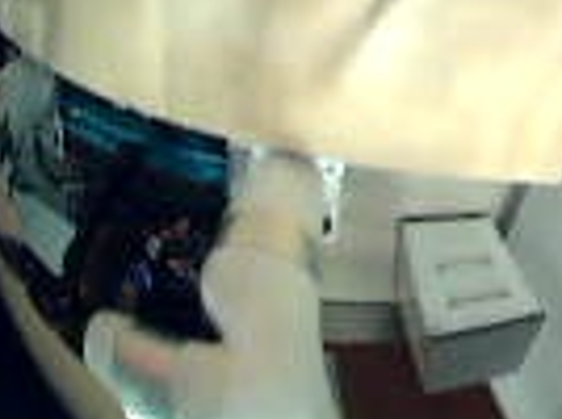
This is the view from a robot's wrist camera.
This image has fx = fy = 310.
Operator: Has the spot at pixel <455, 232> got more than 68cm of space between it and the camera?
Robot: Yes
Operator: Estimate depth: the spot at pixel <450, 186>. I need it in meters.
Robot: Around 1.191m
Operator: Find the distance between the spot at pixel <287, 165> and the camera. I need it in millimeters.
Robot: Around 351mm
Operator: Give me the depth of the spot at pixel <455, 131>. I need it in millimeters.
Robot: Around 297mm
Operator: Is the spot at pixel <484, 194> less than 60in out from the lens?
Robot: Yes
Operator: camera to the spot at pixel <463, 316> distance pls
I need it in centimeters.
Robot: Around 94.5cm
